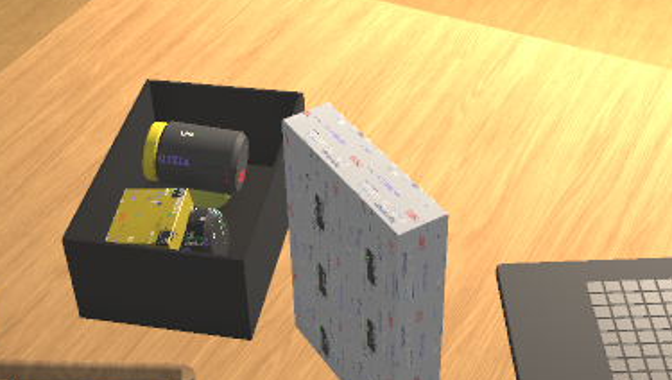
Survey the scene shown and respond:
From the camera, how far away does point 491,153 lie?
151.8 cm

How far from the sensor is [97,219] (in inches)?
51.93

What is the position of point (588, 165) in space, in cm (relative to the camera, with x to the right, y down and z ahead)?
(31.4, -3.0, 149.4)

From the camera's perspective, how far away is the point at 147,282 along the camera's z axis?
1.247m

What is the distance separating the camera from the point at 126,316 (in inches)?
50.77

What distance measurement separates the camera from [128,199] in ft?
4.320

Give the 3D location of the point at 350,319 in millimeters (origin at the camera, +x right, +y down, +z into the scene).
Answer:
(14, 126, 1142)

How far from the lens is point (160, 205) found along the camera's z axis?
1301 mm

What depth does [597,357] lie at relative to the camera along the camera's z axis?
1233 millimetres

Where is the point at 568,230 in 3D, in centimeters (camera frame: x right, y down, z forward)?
(27.2, 4.8, 140.2)

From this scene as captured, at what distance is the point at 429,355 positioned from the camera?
1.105 meters

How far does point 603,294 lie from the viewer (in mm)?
1302
